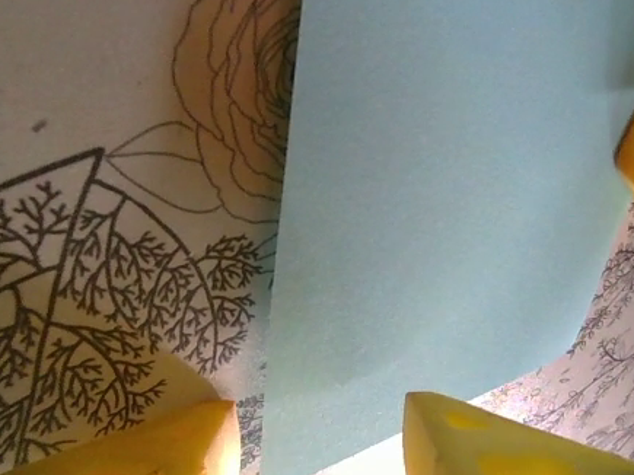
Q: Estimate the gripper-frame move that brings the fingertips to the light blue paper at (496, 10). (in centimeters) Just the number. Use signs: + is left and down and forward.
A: [-2.5, -6.3, 1.7]
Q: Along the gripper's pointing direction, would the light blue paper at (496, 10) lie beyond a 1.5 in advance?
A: No.
